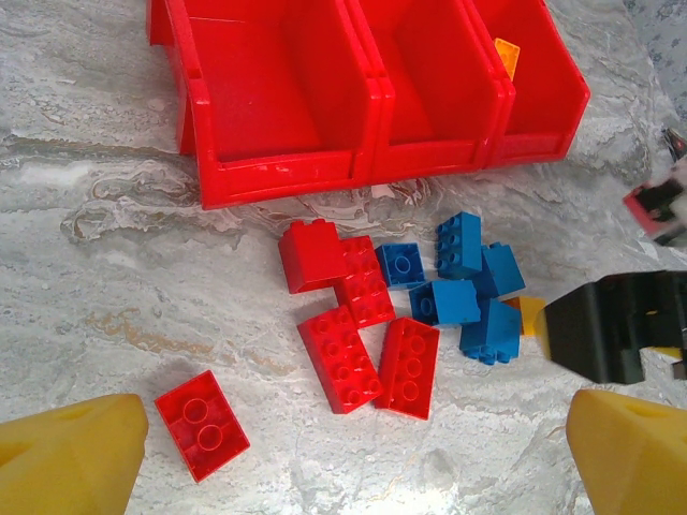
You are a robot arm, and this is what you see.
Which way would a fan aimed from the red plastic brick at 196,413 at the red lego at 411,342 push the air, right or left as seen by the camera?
right
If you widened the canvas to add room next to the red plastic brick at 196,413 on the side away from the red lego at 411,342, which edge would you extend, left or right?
left
